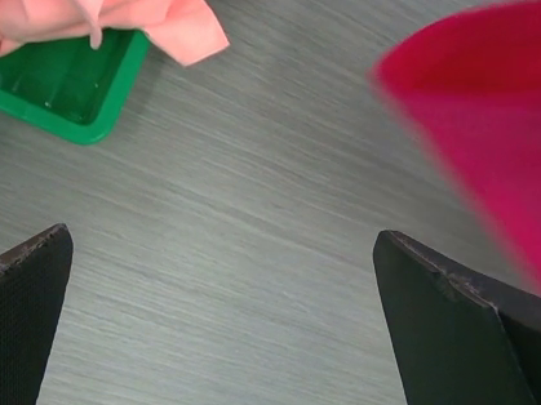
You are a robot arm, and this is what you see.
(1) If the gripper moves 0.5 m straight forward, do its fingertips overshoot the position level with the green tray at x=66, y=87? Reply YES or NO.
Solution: YES
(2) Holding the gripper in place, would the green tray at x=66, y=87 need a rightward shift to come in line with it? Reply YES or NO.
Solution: YES
